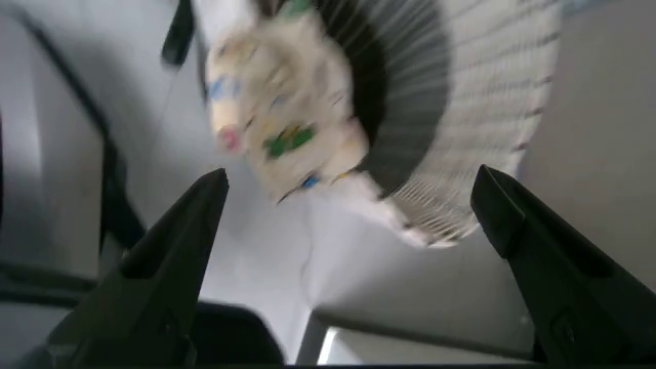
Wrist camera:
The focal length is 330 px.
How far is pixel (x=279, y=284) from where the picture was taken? 719 mm
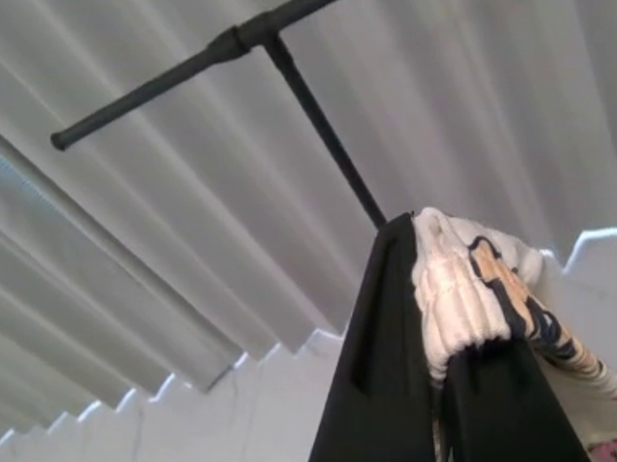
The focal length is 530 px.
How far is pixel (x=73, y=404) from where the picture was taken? 2233 mm
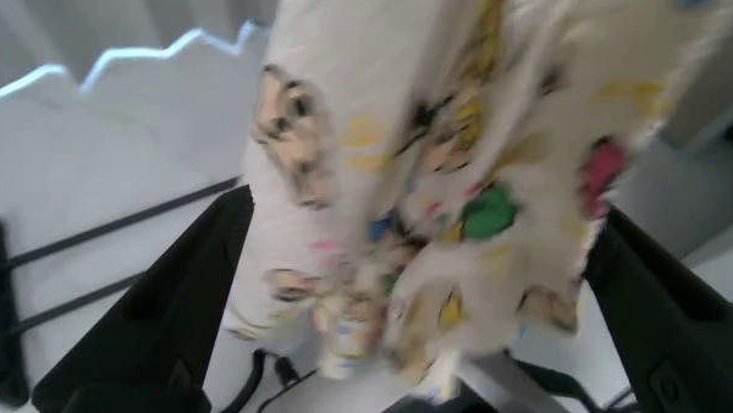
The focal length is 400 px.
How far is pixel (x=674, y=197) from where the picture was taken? 1077 mm
